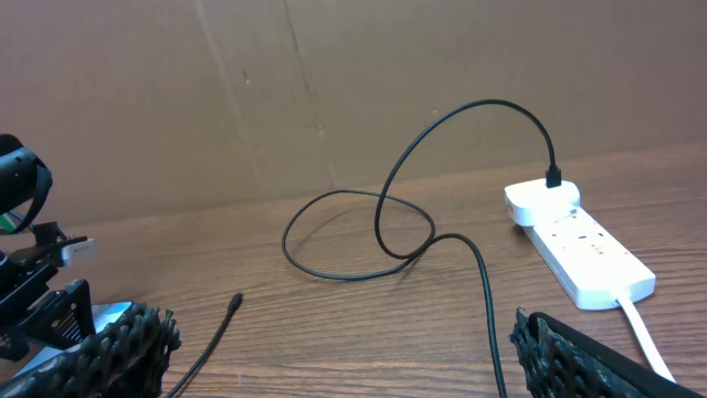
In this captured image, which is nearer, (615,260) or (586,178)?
(615,260)

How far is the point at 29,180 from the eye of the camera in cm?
35.3

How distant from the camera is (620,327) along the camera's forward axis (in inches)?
11.00

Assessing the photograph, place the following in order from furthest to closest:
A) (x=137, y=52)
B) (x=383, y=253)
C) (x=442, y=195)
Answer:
(x=137, y=52), (x=442, y=195), (x=383, y=253)

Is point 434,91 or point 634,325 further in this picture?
point 434,91

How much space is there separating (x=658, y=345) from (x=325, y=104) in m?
0.503

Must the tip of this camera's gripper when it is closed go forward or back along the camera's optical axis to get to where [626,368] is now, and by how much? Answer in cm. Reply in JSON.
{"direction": "back", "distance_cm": 3.0}

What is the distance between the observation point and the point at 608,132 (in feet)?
1.782

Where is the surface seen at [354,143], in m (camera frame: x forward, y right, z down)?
(0.618, 0.006, -0.093)

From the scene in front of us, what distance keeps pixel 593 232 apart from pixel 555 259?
52 millimetres

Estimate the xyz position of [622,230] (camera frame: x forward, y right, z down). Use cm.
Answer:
(37.9, 29.0, 3.5)

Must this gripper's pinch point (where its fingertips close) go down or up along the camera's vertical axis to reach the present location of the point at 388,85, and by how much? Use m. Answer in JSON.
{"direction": "up", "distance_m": 0.211}

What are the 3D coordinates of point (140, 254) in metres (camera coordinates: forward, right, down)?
(0.597, -0.351, 0.096)

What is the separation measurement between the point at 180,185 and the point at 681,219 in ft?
2.550

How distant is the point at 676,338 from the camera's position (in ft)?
0.853

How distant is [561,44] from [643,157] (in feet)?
0.655

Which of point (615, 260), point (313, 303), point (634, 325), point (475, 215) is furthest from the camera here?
point (475, 215)

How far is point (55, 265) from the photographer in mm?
385

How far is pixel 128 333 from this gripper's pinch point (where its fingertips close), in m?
0.051

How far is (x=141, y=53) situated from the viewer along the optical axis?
2.011 ft

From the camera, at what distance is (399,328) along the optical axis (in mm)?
331

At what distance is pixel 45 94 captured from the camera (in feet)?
2.261

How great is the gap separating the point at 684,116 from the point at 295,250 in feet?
1.957

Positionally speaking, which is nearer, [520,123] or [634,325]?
[634,325]

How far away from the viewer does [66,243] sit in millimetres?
396

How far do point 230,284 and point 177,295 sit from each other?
0.072 meters

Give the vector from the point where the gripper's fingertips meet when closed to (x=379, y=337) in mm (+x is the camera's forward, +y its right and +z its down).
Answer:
(232, 27, 93)
